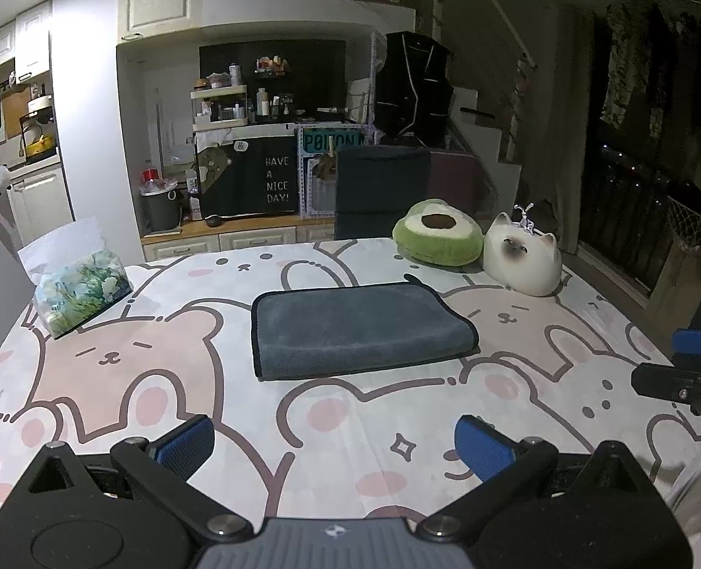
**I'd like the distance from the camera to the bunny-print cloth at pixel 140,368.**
16.7 inches.

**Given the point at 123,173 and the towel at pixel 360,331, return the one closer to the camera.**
The towel at pixel 360,331.

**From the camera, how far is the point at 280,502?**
11.4 inches.

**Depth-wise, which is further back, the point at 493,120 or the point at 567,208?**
The point at 567,208.

